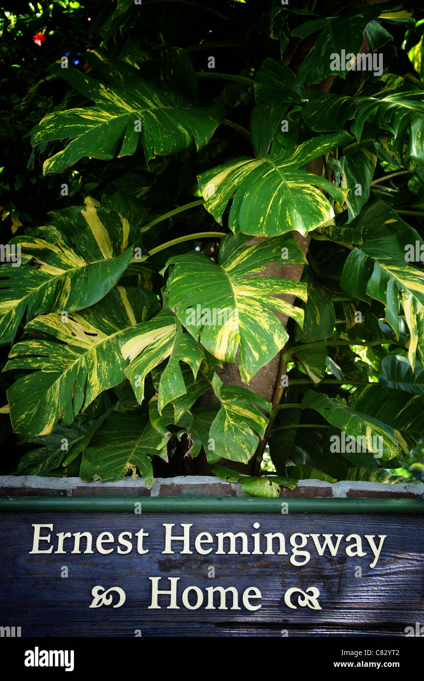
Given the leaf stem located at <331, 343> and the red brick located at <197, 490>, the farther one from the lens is the leaf stem.
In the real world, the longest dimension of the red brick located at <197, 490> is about 0.19 meters.
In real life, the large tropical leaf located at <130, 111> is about 0.52 meters long.
